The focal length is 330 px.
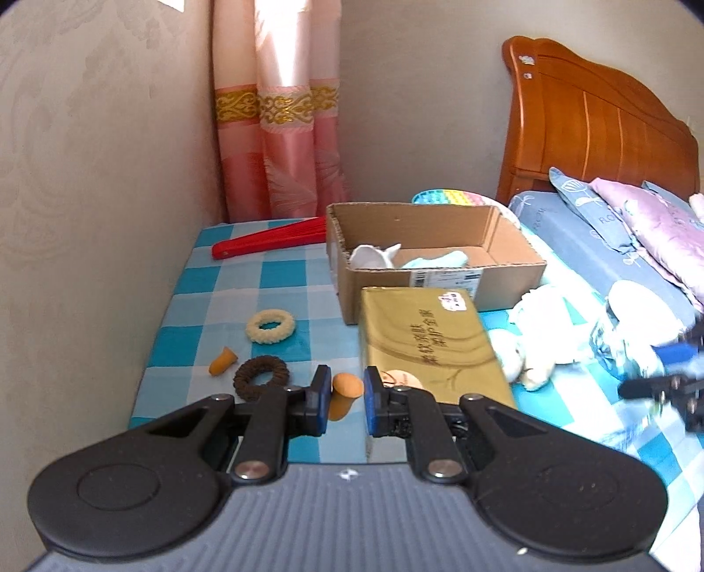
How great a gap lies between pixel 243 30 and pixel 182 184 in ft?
1.03

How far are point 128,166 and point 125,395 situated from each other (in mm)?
209

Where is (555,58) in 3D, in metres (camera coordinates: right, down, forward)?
(0.795, -0.913, 0.816)

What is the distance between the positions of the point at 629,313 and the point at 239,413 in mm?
348

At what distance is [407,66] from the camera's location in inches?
36.03

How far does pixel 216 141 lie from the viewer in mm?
549

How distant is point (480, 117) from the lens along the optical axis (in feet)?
3.42

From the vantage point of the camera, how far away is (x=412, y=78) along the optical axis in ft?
3.10

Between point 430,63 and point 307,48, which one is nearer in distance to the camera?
point 307,48

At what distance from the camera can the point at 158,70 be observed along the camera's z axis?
0.27 m

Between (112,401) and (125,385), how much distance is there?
0.03 m

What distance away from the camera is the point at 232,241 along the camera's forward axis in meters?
0.43

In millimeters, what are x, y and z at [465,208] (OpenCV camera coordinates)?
(155, -115, 402)

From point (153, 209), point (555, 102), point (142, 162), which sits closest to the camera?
point (142, 162)

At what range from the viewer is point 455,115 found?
1037 millimetres

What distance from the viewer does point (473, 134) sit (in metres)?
1.09

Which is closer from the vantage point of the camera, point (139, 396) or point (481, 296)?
point (139, 396)

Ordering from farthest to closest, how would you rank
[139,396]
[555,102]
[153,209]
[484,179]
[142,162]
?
[484,179] → [555,102] → [153,209] → [142,162] → [139,396]

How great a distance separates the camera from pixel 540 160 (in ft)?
3.21

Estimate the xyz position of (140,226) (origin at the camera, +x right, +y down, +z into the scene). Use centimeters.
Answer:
(-20.9, -6.9, 27.7)

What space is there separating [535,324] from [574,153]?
44.95 inches

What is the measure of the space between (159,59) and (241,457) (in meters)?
0.42

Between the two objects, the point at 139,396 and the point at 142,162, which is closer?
the point at 139,396
